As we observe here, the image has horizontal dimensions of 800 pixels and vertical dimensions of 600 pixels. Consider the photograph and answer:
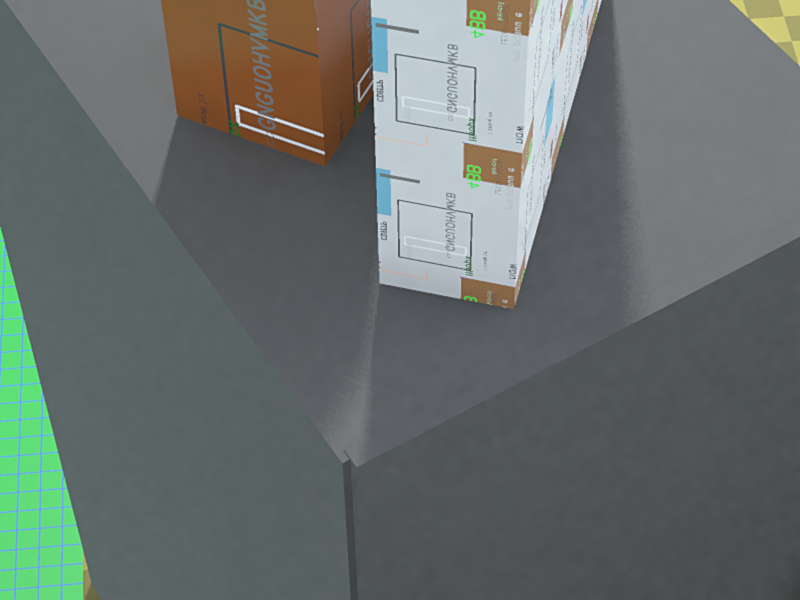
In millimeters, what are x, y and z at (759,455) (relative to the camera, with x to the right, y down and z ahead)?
(172, 74, 952)

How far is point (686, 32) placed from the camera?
89.9 centimetres

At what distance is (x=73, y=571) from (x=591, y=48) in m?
1.532

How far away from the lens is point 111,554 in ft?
4.447

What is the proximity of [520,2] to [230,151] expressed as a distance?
220 millimetres

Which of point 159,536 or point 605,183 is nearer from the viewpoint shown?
point 605,183

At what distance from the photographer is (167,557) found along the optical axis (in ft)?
3.843

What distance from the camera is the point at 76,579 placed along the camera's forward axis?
2285 mm

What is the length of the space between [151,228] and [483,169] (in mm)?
183

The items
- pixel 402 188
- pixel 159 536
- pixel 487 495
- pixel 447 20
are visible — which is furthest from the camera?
pixel 159 536

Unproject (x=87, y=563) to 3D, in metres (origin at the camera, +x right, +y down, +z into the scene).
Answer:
(-0.231, 0.195, 1.477)

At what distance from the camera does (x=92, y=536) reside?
54.98 inches

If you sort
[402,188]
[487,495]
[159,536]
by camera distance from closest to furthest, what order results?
[402,188], [487,495], [159,536]

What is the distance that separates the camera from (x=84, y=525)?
4.617ft

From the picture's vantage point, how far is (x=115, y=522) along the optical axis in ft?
4.208

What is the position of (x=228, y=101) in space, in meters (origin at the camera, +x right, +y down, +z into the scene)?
(-0.073, -0.084, 0.846)

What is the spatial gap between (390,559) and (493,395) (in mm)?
92

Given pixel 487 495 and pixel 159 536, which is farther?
pixel 159 536

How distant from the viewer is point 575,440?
2.744 ft

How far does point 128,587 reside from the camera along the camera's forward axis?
135.3cm

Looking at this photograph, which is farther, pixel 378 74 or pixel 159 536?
pixel 159 536

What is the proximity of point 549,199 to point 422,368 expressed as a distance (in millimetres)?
103

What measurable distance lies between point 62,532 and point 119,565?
1.004 meters
